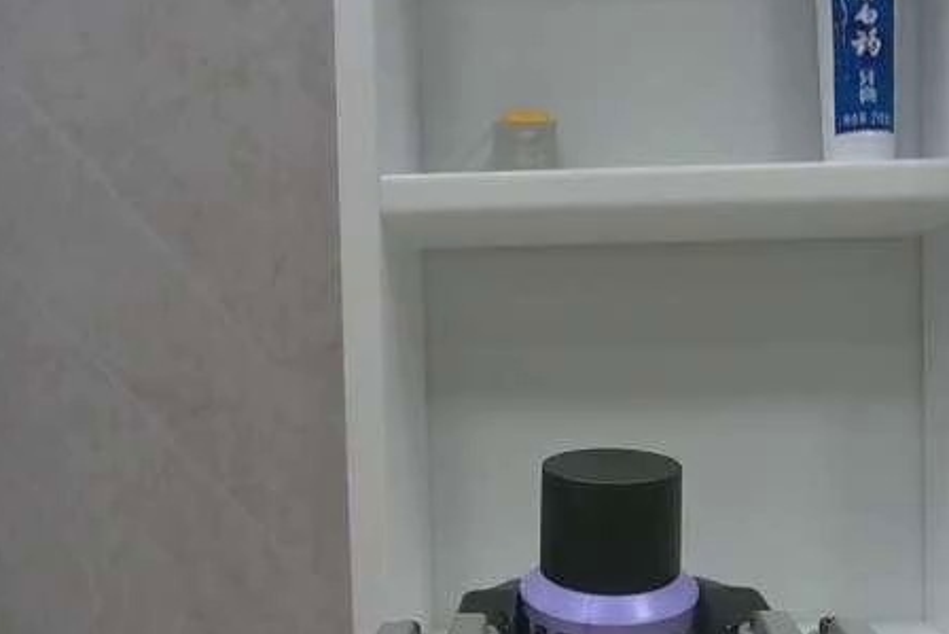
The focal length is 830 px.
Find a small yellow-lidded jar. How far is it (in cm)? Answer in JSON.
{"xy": [526, 138], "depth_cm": 40.2}
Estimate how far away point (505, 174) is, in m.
0.351
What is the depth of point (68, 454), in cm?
46.7
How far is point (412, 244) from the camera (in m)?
0.413
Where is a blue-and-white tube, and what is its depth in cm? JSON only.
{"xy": [858, 22], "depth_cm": 38.7}
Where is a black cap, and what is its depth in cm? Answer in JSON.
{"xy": [609, 567], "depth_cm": 19.3}
